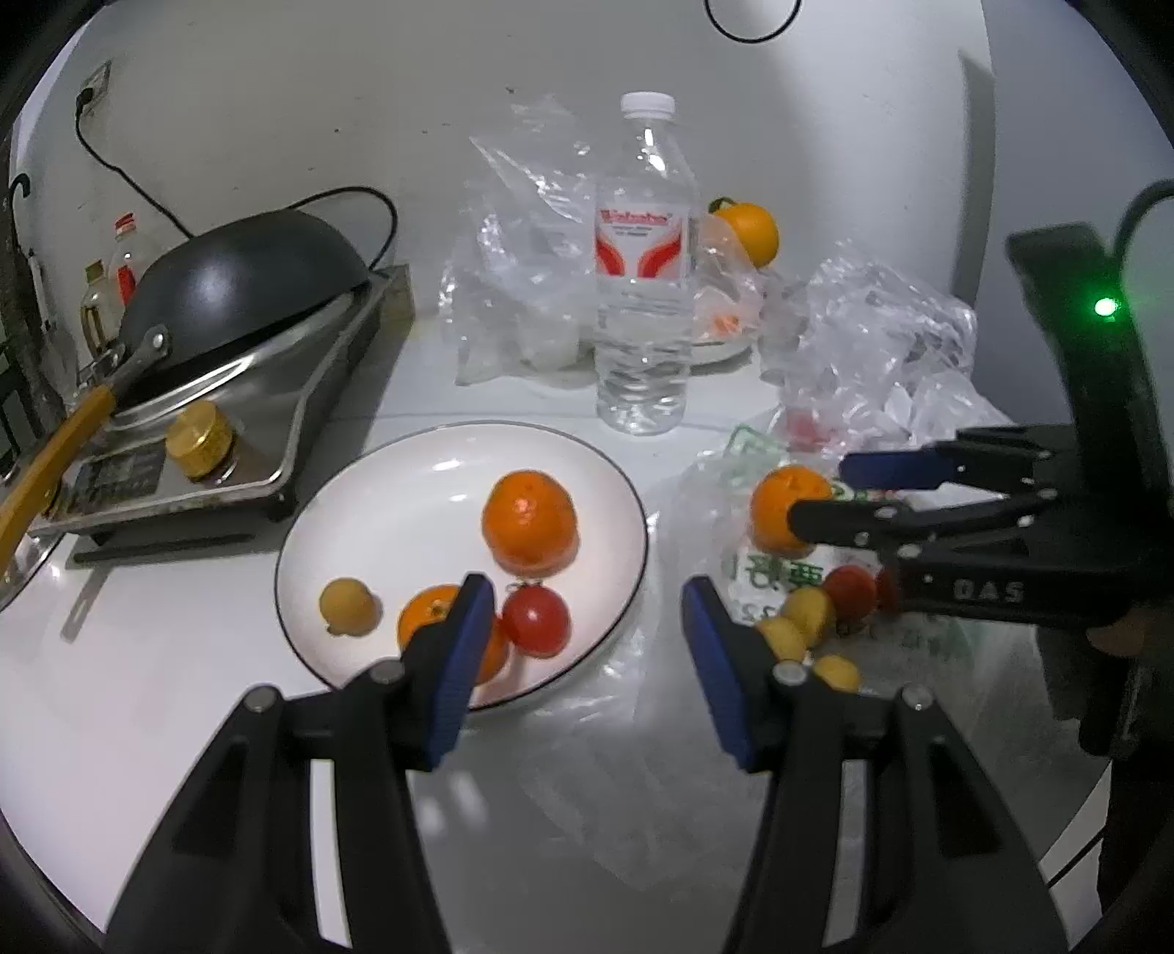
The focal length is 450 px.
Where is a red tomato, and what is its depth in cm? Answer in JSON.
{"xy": [536, 621], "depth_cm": 15.9}
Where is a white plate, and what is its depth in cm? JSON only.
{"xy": [397, 521], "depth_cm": 23.2}
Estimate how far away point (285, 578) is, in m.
0.170
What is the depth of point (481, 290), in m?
0.323
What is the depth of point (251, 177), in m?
0.377
